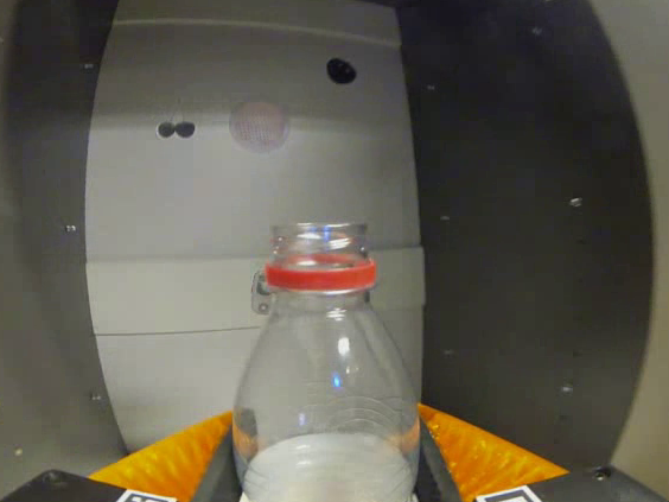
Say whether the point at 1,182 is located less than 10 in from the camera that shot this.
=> Yes.
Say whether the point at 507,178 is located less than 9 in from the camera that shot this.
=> No.
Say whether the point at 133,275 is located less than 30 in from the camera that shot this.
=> Yes.
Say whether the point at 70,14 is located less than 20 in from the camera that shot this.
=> Yes.
